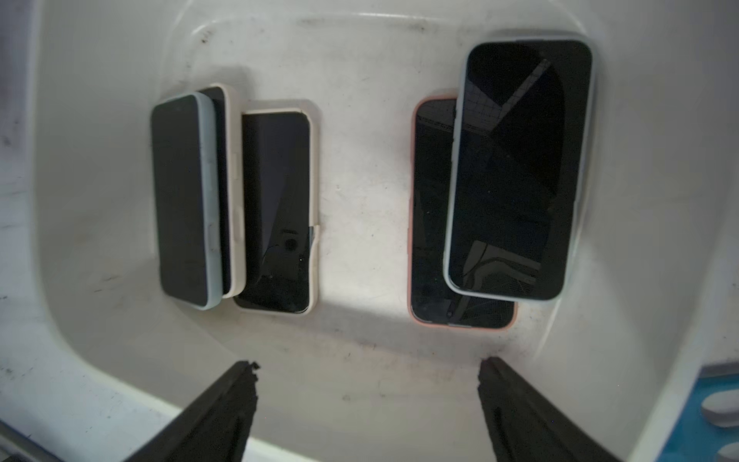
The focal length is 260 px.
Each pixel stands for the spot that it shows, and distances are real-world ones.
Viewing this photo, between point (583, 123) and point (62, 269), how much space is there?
13.97 inches

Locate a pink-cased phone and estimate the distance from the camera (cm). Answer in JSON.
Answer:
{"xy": [430, 208], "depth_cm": 18.0}

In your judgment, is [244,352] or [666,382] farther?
[244,352]

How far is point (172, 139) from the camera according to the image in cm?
19.2

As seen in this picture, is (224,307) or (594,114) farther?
(224,307)

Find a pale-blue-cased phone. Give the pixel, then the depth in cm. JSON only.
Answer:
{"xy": [520, 168], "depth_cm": 16.2}

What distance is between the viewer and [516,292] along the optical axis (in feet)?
0.552

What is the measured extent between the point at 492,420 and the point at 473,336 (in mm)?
109

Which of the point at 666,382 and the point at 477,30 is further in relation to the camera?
the point at 477,30

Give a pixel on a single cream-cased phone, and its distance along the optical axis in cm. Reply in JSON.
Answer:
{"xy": [276, 208], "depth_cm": 19.9}

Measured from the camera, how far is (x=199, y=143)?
181 millimetres

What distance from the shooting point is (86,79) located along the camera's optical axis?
0.578 feet

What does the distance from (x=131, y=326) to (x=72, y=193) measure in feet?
0.324

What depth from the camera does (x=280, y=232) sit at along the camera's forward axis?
7.87 inches

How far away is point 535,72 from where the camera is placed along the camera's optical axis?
0.510 feet

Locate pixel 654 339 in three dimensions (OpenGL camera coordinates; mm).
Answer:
(116, -42, -103)

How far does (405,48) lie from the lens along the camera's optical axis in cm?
18.1

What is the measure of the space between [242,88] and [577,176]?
0.245 m

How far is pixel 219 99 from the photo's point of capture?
0.604ft

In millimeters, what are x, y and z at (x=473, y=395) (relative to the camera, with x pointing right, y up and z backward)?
(70, -103, -168)
